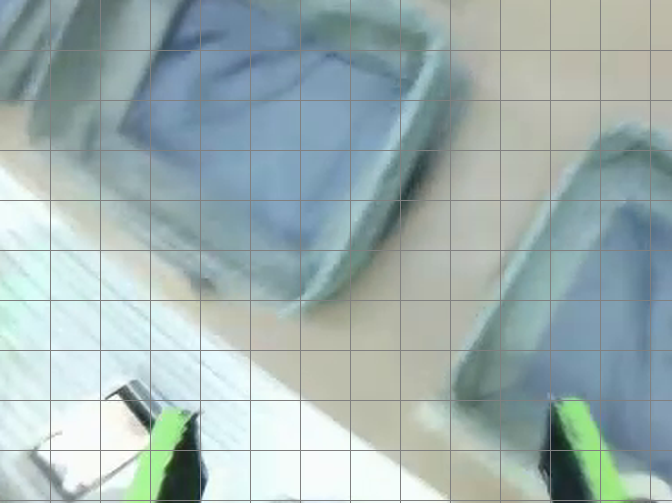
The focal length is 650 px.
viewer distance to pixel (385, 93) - 49.0 cm
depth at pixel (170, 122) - 54.4 cm
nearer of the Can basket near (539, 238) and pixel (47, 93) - the Can basket near (539, 238)
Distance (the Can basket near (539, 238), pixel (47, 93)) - 40.1 cm
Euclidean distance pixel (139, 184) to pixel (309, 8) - 21.2 cm
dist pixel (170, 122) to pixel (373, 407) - 29.5 cm
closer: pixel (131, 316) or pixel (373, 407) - pixel (373, 407)
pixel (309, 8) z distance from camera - 44.9 cm
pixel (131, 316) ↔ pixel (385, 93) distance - 39.8 cm
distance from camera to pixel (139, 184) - 54.0 cm
